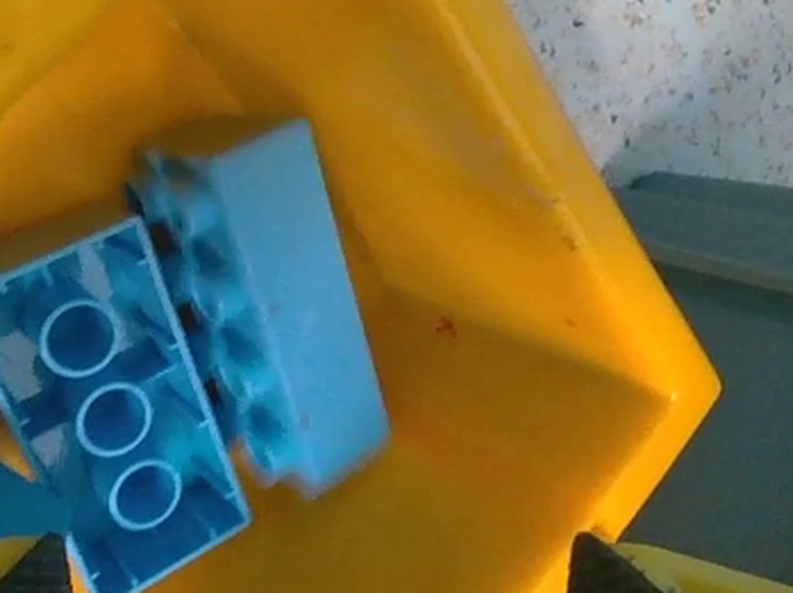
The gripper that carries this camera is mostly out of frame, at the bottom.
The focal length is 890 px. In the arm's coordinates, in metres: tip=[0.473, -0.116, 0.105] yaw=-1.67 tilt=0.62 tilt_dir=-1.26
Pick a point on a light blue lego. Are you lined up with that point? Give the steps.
Light blue lego: at (251, 262)
Spot straight below the gripper: (108, 393)
Error right in the image ≈ 0.022 m
Error up in the image ≈ 0.022 m
Image right, in the arm's axes = (cos(yaw), sin(yaw)) = (cos(-1.67), sin(-1.67)) = (-0.099, -0.995)
Image up, in the arm's axes = (-sin(yaw), cos(yaw)) = (0.995, -0.099)
Move = error right × image right + error up × image up = 0.022 × (-0.099, -0.995) + 0.022 × (0.995, -0.099) = (0.020, -0.024) m
New position = tip + move = (0.473, -0.116) + (0.020, -0.024) = (0.493, -0.140) m
Length of the move = √(0.020² + (-0.024)²) = 0.031 m
Lined up (within 0.02 m)? 0.031 ≥ 0.02, so no
